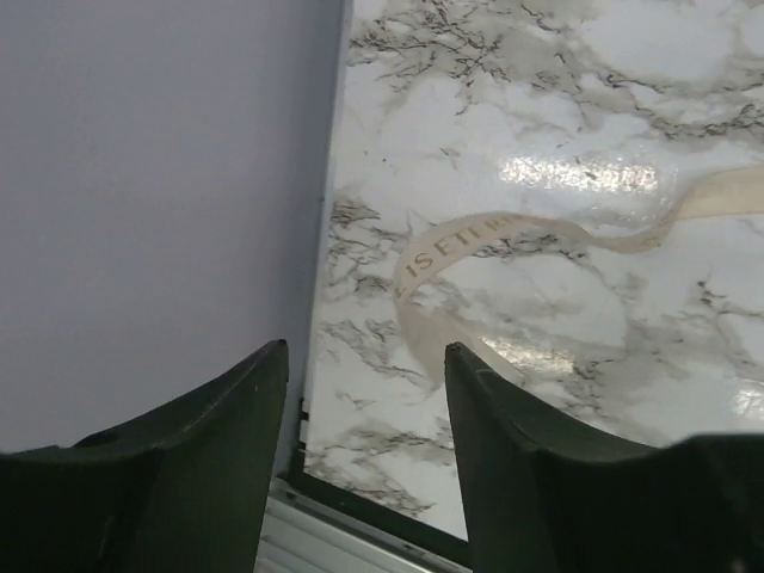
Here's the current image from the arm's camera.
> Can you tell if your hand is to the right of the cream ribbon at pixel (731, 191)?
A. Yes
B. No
B.
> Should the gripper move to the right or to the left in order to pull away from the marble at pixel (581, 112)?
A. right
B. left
B.
